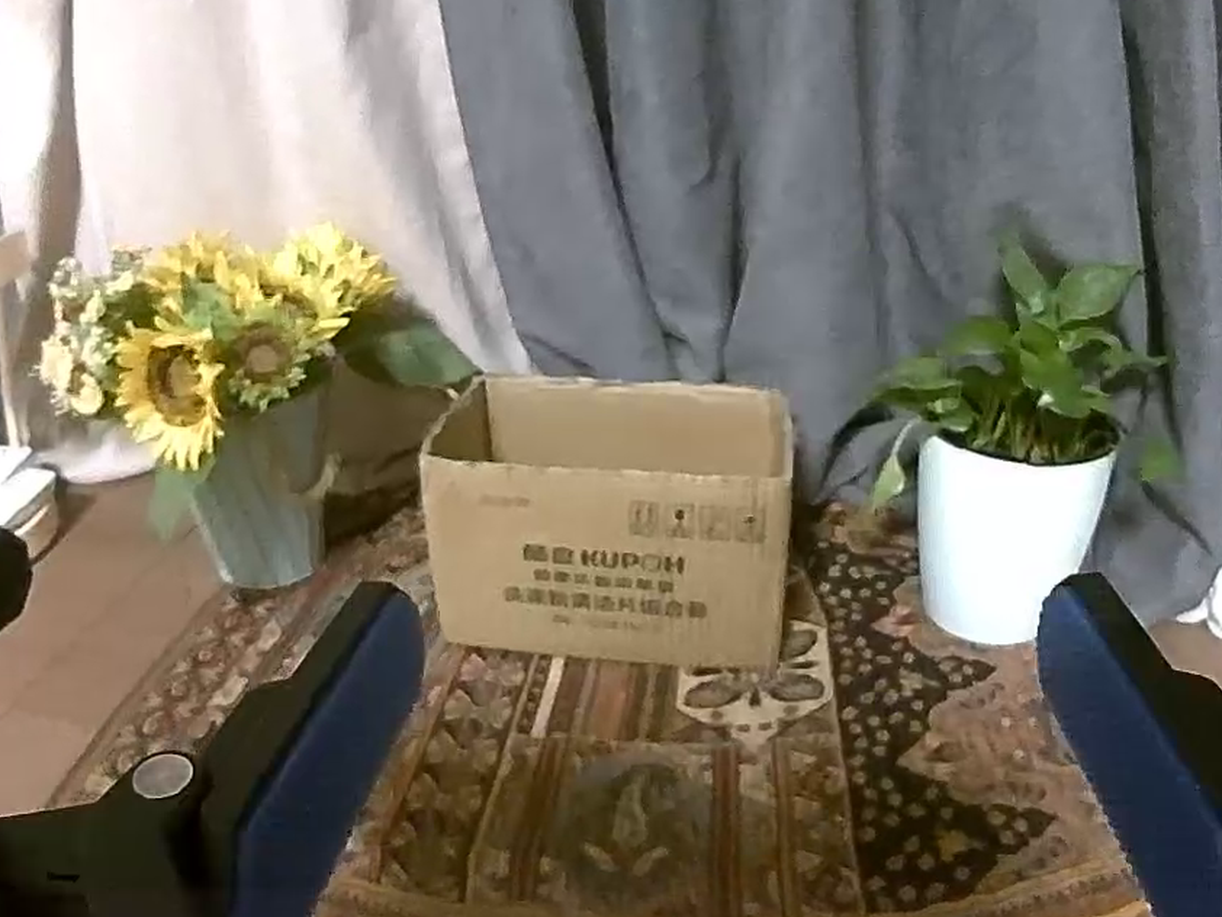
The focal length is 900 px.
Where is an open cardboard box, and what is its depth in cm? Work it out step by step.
Location: (614, 523)
Endpoints: (425, 513), (790, 533)
Span in the image = sqrt((790 - 425)^2 + (533 - 513)^2) = 366 px
Actual span ≈ 22.9 cm
Distance from the camera = focal length * actual span / span in the image = 900 * 22.9 / 366 = 56.3 cm
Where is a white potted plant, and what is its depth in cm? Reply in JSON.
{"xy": [1018, 494], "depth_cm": 54.0}
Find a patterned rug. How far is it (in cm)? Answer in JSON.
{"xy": [713, 871], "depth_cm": 40.6}
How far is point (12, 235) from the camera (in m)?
0.561
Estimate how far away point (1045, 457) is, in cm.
57.5
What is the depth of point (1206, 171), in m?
0.491
